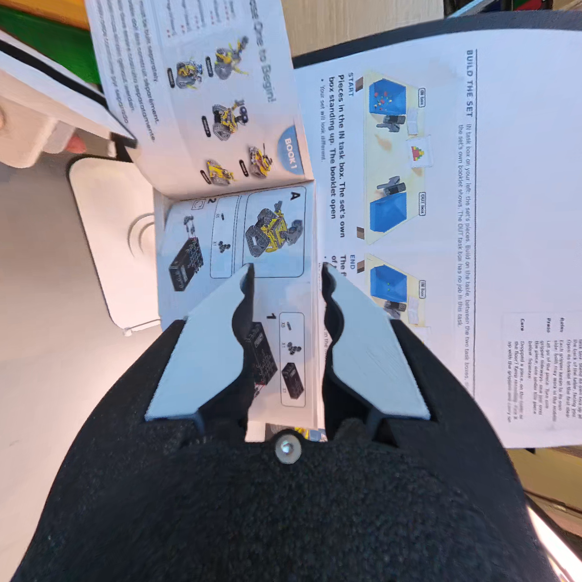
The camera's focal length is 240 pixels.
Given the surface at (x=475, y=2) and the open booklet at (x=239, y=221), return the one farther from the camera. The surface at (x=475, y=2)
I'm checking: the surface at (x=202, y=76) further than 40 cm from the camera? No
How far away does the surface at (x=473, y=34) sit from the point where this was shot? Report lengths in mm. 163 mm
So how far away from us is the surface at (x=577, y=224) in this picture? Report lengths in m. 0.168 m
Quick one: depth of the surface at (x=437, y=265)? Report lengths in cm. 17.3 cm
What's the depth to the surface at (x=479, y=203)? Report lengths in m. 0.169 m
